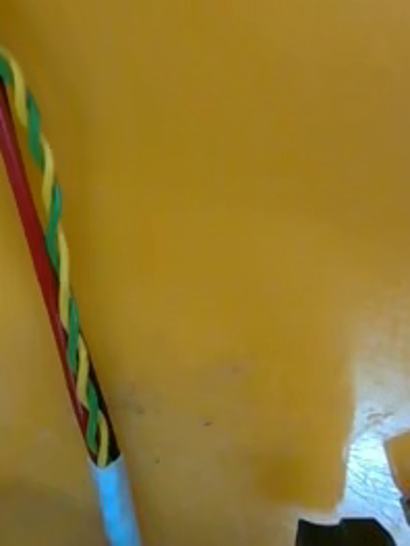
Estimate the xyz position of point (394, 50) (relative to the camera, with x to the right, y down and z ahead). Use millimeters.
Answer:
(20, -23, 86)

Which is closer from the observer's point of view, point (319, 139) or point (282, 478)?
point (319, 139)

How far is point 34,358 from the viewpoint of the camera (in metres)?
0.105

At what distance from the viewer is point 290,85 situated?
88 mm

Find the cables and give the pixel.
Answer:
[19,108]

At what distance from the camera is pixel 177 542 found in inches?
4.78

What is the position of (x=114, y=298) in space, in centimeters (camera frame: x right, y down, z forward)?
(-1.1, 0.3, 10.1)

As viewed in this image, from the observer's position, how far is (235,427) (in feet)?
0.364

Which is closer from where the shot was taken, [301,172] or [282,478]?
[301,172]

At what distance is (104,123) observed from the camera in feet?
0.293

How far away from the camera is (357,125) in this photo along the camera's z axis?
0.090m

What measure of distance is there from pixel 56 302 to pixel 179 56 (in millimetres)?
34

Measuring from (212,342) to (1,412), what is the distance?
0.098 feet

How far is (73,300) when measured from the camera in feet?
0.324

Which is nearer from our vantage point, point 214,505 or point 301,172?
point 301,172

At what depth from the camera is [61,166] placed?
0.301 feet

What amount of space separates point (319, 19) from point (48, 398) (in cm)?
5.9
